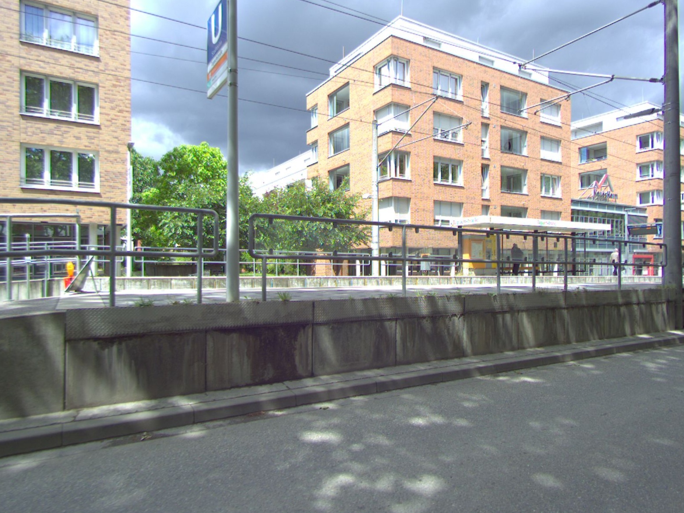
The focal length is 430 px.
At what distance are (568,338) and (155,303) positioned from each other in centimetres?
661

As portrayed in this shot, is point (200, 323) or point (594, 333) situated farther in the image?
point (594, 333)

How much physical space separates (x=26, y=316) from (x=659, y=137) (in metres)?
11.5

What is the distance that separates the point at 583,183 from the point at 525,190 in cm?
2144

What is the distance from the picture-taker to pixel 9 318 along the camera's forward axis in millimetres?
3320

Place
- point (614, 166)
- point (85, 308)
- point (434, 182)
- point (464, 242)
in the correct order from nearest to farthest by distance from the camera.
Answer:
point (85, 308)
point (464, 242)
point (434, 182)
point (614, 166)

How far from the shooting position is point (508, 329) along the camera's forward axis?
6.70 metres

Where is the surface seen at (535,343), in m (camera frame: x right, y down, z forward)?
(3.08, 1.34, 7.04)

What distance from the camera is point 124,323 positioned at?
3762 millimetres

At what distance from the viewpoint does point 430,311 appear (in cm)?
571

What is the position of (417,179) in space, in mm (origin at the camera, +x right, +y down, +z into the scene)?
(4725, -4644, 27433)

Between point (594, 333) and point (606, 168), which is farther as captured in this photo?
point (606, 168)

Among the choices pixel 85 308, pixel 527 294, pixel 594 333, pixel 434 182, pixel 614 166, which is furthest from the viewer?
pixel 614 166

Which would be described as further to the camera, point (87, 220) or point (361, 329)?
point (87, 220)

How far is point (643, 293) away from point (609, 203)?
38143 millimetres

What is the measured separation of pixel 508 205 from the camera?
34421mm

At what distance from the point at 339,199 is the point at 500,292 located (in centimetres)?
1578

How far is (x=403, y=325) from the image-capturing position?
5541mm

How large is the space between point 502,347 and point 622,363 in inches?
69.8

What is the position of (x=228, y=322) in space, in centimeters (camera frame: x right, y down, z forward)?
(-114, 63, 425)

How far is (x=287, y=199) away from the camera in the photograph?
873 inches

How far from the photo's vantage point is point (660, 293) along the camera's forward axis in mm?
9294

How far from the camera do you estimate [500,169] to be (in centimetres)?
3468
